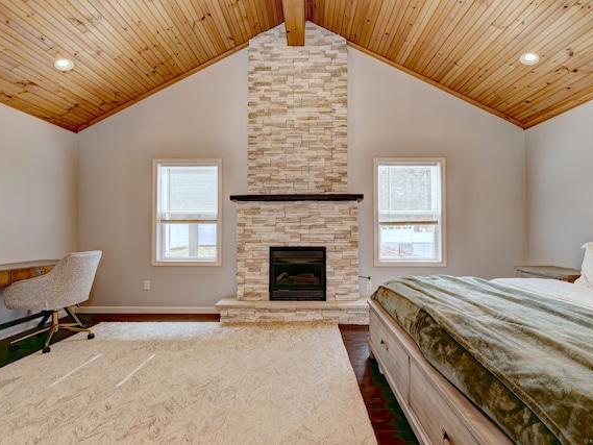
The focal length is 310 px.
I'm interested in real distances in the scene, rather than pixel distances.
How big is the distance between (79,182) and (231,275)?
2546 millimetres

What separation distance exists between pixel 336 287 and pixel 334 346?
1.09 metres

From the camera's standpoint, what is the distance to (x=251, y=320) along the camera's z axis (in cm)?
388

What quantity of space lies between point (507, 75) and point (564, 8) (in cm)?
107

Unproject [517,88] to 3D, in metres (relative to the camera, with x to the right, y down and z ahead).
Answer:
(2.65, -1.62, 3.63)

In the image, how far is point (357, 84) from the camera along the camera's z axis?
4343mm

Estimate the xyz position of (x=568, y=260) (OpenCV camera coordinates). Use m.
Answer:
(3.24, 0.45, 3.59)

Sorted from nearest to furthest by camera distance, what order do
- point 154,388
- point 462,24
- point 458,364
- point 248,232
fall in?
1. point 458,364
2. point 154,388
3. point 462,24
4. point 248,232

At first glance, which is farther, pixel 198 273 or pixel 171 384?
pixel 198 273

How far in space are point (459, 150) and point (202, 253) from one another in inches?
155

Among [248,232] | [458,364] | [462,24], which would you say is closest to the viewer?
[458,364]

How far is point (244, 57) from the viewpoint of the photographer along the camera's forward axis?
4.41 meters

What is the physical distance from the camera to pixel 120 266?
4422mm

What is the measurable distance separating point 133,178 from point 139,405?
323 cm

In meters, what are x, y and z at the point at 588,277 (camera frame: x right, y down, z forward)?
(2.44, 0.46, 2.52)

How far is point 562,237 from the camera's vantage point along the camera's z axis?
3664 mm

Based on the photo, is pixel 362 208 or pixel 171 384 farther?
pixel 362 208

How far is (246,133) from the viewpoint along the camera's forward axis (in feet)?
14.4

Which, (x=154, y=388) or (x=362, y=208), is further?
(x=362, y=208)

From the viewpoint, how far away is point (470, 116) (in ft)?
14.1

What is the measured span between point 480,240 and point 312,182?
251 cm

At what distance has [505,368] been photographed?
103cm

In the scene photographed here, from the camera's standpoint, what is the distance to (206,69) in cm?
443
